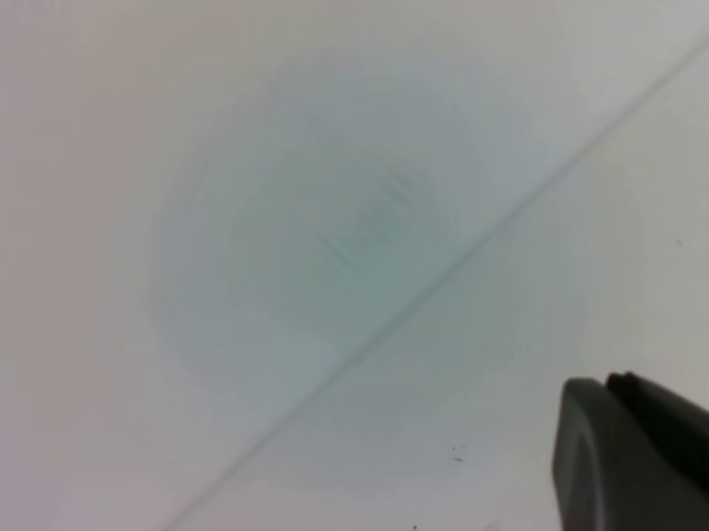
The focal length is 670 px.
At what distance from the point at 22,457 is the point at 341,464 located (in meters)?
0.278

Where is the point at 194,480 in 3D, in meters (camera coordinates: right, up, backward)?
(-0.138, -0.182, -0.631)

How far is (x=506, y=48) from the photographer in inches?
22.64

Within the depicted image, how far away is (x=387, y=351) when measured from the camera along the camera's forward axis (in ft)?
2.093

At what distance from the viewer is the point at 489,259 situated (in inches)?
25.50

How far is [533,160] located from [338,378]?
0.269 m

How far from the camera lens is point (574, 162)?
64.7 cm

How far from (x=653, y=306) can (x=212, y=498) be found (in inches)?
16.40

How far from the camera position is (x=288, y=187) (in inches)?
22.42

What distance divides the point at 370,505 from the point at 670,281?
294 mm

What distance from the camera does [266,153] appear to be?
1.826 ft

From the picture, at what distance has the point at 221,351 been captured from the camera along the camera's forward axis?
1.970ft

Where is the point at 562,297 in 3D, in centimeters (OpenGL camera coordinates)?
(17.8, -0.9, -54.8)

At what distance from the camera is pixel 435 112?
0.579 metres

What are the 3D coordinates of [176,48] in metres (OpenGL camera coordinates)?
(-0.126, 0.181, -0.516)

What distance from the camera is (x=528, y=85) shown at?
1.934 feet

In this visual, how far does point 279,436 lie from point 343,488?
0.255ft

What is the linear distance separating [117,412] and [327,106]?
1.053 ft

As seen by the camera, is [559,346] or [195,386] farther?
[195,386]

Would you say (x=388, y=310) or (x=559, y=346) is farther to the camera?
(x=388, y=310)

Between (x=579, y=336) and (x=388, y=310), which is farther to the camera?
(x=388, y=310)
